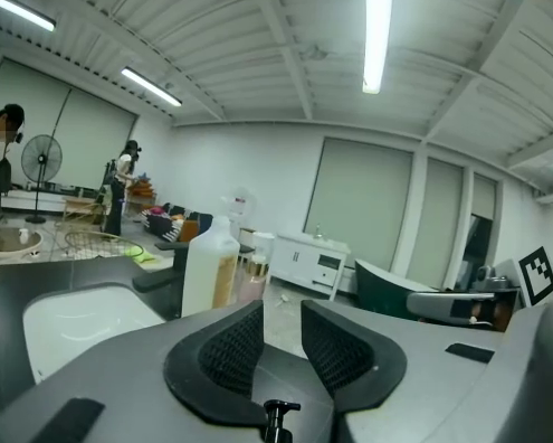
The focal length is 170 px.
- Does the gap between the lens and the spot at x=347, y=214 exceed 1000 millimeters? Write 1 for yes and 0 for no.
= 1
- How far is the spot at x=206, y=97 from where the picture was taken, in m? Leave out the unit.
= 2.697
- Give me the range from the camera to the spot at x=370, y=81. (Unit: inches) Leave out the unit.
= 50.9
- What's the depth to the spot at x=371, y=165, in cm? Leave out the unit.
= 255.2
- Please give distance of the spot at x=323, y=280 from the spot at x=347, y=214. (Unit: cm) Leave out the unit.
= 117.8
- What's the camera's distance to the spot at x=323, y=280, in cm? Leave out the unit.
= 215.8
